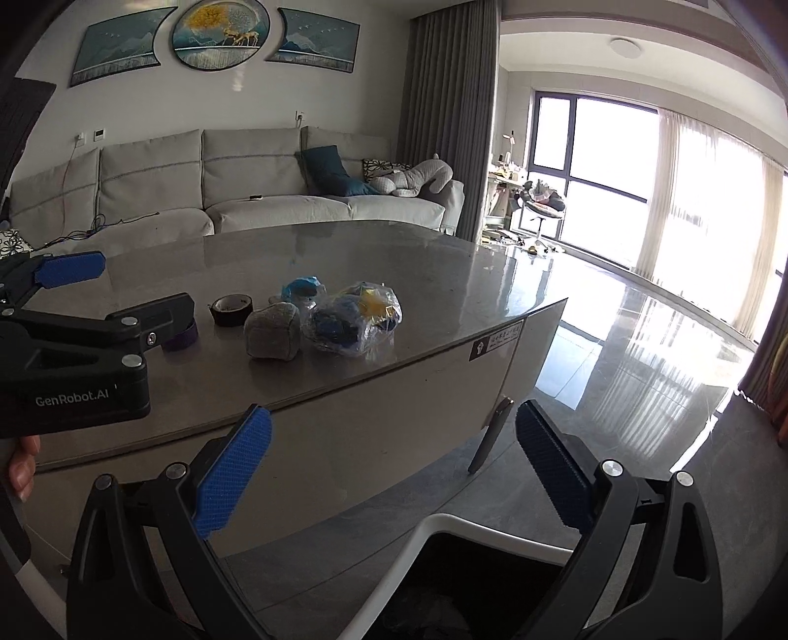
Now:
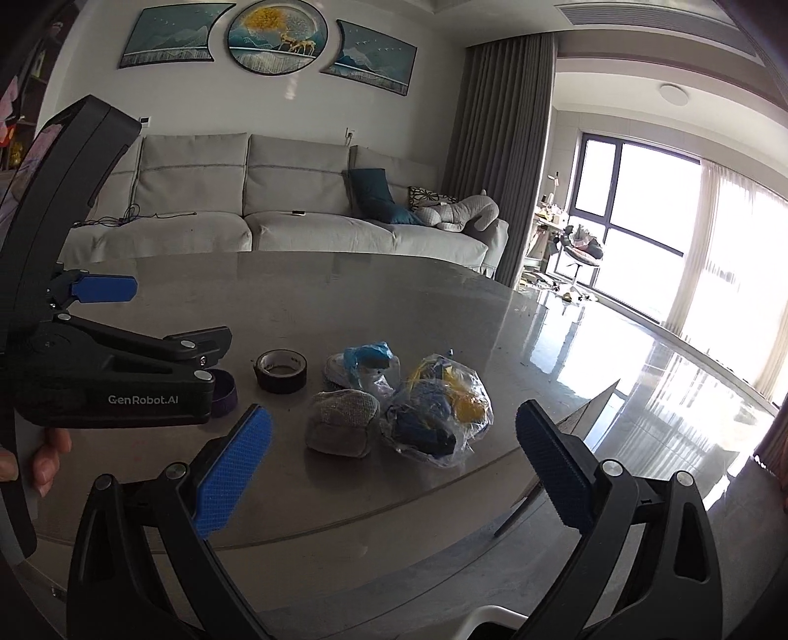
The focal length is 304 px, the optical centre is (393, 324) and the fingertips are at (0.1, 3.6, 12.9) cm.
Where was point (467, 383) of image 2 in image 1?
[382, 296]
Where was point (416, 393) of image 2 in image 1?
[330, 301]
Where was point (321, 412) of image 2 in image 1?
[251, 319]
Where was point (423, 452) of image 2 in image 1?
[335, 343]
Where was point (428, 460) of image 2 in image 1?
[340, 350]
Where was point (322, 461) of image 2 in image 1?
[265, 370]
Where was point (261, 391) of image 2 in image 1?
[218, 329]
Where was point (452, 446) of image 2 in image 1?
[355, 335]
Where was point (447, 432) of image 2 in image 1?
[351, 323]
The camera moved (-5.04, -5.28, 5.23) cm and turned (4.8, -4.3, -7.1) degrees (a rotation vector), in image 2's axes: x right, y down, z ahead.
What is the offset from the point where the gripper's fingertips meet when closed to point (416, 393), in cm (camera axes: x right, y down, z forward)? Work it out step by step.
Match in image 1: (330, 301)
Lens distortion: small
Corrected for the turn = (330, 301) rotated by (-4.8, 4.3, 7.1) degrees = (355, 320)
Disparity in y = 320 - 393 = -73 px
Pixels from centre = 320 - 324 = -4 px
Depth = (focal length · move down - pixels from centre · move ahead) / disparity = (304 · (-5.28) - (-4) · 5.23) / (-73) = (-1605.12 - (-20.92)) / (-73) = -1584.2 / (-73) = 21.7 cm
Right of the camera ≈ 1.6 cm
Down from the camera ≈ 5.1 cm
From the fingertips = (right, down, depth) - fingertips = (1.6, 5.1, 21.7) - (0.1, 3.6, 12.9) = (1.5, 1.5, 8.8) cm
Between the fingers? no
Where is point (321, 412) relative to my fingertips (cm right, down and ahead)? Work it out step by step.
Match in image 1: (251, 319)
Lens distortion: too large to triangulate
Depth by eye ≈ 18.3 cm
Right of the camera ≈ -4.6 cm
Down from the camera ≈ 5.6 cm
From the fingertips = (right, down, depth) - fingertips = (-4.6, 5.6, 18.3) - (0.1, 3.6, 12.9) = (-4.7, 2.0, 5.4) cm
Between the fingers? no
